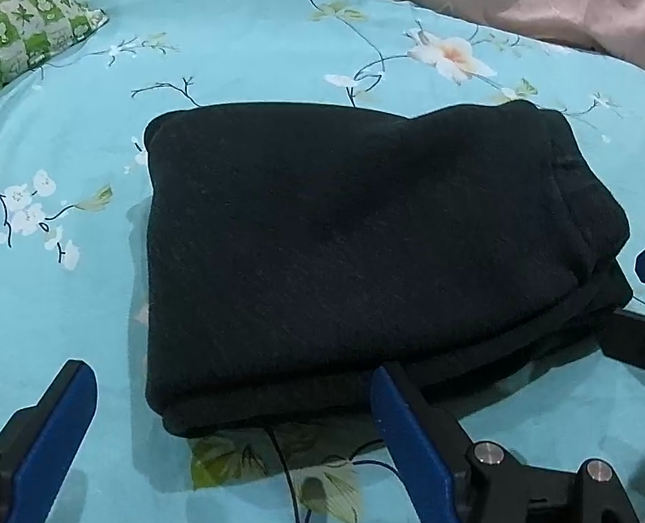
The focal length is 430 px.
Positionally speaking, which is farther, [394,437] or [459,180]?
[459,180]

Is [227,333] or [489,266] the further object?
[489,266]

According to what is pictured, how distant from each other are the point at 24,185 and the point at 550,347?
1.129ft

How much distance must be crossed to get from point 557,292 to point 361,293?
3.96 inches

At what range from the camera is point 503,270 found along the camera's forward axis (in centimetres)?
17.1

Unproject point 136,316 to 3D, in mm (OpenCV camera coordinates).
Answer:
(-88, 27, 189)

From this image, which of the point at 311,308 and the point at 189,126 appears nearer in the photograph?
the point at 311,308

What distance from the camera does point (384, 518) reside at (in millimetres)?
144

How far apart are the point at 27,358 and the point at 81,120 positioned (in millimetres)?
223

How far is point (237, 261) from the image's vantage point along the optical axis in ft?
0.478

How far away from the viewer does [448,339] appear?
152 mm

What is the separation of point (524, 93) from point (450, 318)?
39.0 cm

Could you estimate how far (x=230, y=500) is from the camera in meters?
0.140

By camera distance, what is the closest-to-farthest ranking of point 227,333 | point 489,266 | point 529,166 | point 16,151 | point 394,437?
point 394,437, point 227,333, point 489,266, point 529,166, point 16,151

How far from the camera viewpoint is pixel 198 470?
14.6cm

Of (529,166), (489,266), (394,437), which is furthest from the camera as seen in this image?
(529,166)

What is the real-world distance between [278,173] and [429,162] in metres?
0.071

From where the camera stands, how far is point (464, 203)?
0.183 meters

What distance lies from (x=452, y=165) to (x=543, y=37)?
1.826ft

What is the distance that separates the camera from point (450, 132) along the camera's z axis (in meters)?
0.197

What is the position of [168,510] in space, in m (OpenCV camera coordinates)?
(-0.053, 0.095, 0.132)

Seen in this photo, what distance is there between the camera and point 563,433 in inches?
7.11

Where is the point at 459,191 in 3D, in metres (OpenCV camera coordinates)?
(0.064, -0.031, 0.186)
